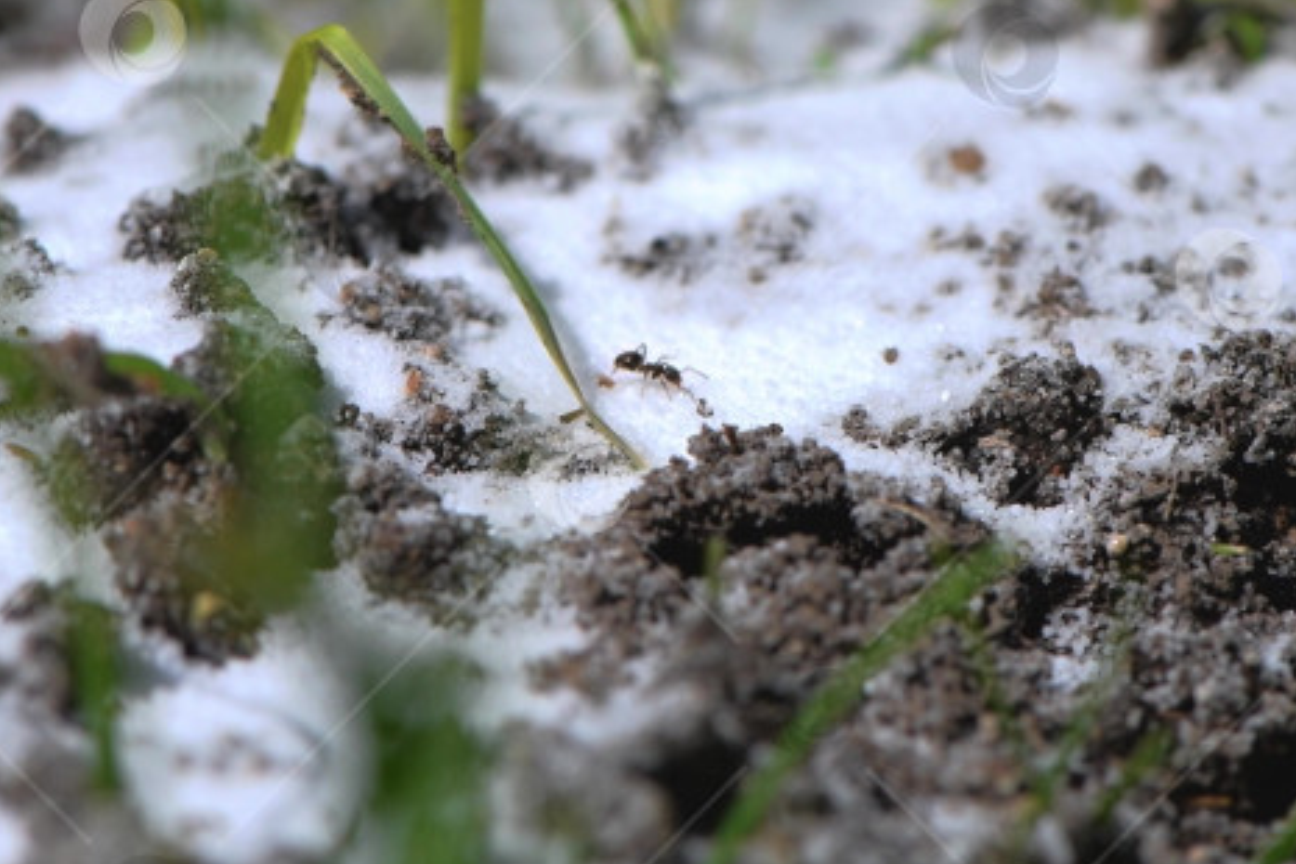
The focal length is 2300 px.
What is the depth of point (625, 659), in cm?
12.1
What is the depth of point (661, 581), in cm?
12.4
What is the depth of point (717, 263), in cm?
15.1
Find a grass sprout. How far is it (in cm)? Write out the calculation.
Position in the image: (438, 165)
Edges: (294, 43), (639, 466)
Span in the image = √((639 - 294)² + (466 - 43)²) = 546 px
Actual span ≈ 3.3 cm
Depth = focal length · actual span / span in the image = 2300 · 3.3 / 546 = 13.9 cm
